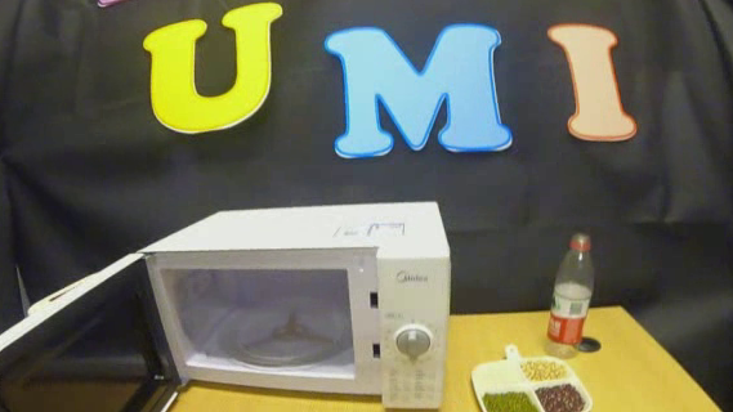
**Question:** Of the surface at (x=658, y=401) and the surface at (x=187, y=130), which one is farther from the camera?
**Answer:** surface at (x=187, y=130)

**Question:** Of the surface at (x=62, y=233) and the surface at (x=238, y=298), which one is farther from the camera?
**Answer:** surface at (x=62, y=233)

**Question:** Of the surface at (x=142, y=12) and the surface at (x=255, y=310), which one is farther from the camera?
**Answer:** surface at (x=142, y=12)

